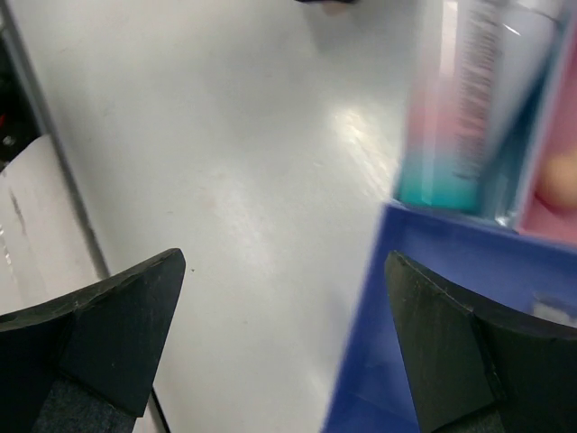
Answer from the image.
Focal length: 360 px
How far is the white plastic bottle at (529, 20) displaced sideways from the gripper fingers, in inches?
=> Roughly 5.5 inches to the right.
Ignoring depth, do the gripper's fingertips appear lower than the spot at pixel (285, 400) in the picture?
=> No.
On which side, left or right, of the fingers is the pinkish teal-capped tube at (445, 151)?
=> Right, that's it.
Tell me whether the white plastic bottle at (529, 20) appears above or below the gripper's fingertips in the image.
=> In the image, the white plastic bottle at (529, 20) is above the gripper's fingertips.
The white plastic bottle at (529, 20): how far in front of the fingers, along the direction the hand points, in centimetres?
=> 13.5 centimetres forward.
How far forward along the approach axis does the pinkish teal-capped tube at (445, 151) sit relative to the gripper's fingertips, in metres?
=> I'd say 0.071 metres.
